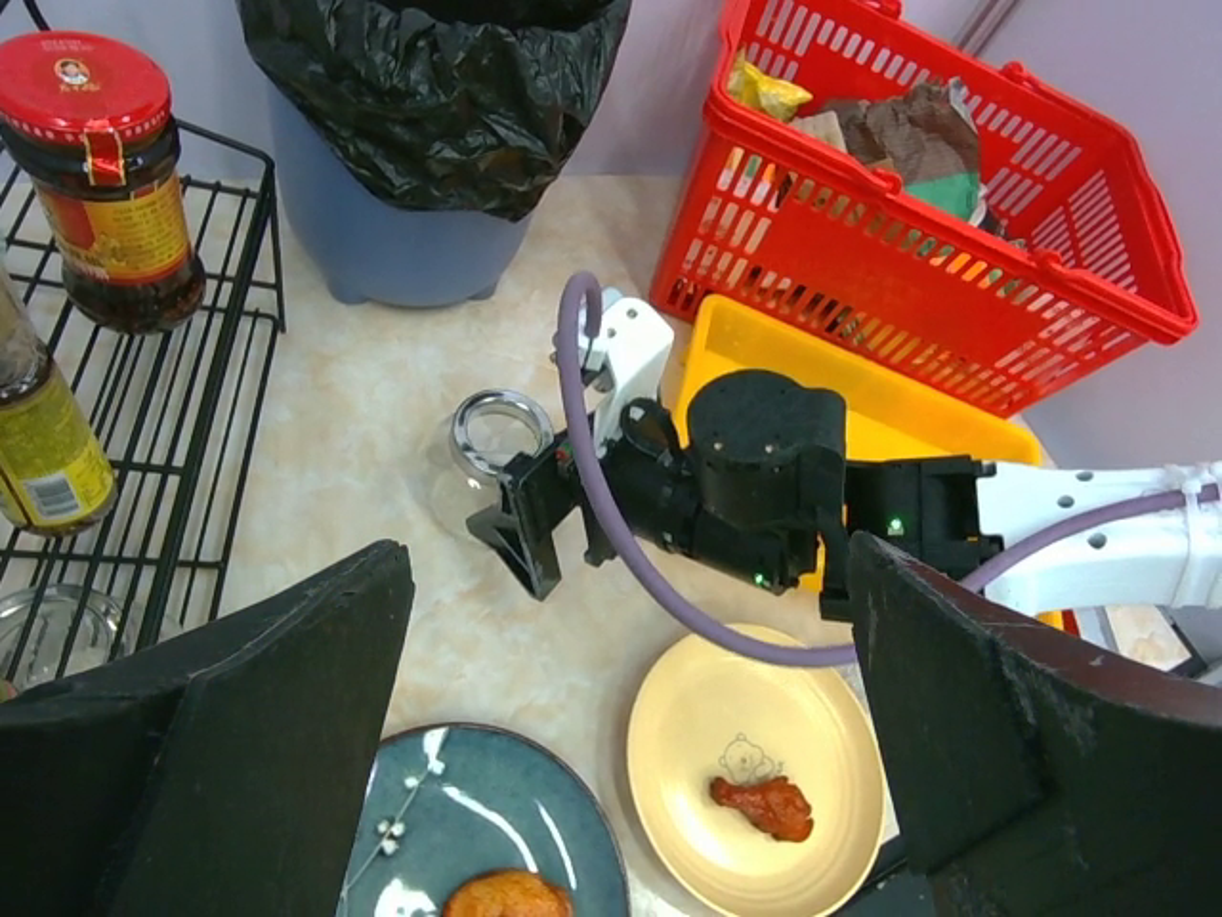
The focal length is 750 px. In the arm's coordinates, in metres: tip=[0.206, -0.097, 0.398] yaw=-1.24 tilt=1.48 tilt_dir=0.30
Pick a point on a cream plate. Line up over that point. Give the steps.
Cream plate: pixel (715, 715)
Going straight down, the gripper lands at: (430, 829)
Error right in the image ≈ 0.193 m
Error up in the image ≈ 0.087 m
Image right, in the arm's axes = (cos(yaw), sin(yaw)) = (cos(-1.24), sin(-1.24)) = (0.325, -0.946)
Image up, in the arm's axes = (-sin(yaw), cos(yaw)) = (0.946, 0.325)
Move = error right × image right + error up × image up = 0.193 × (0.325, -0.946) + 0.087 × (0.946, 0.325) = (0.145, -0.154) m
New position = tip + move = (0.206, -0.097) + (0.145, -0.154) = (0.351, -0.251) m
Length of the move = √(0.145² + (-0.154)²) = 0.212 m
Already lined up (within 0.02 m)? 0.212 ≥ 0.02, so no
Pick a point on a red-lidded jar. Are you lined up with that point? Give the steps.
Red-lidded jar: pixel (86, 125)
Going straight down, the gripper lands at: (430, 829)
Error right in the image ≈ -0.198 m
Error up in the image ≈ 0.210 m
Image right, in the arm's axes = (cos(yaw), sin(yaw)) = (cos(-1.24), sin(-1.24)) = (0.325, -0.946)
Image up, in the arm's axes = (-sin(yaw), cos(yaw)) = (0.946, 0.325)
Move = error right × image right + error up × image up = -0.198 × (0.325, -0.946) + 0.210 × (0.946, 0.325) = (0.134, 0.256) m
New position = tip + move = (0.206, -0.097) + (0.134, 0.256) = (0.340, 0.159) m
Length of the move = √(0.134² + 0.256²) = 0.289 m
Lined up (within 0.02 m)? 0.289 ≥ 0.02, so no
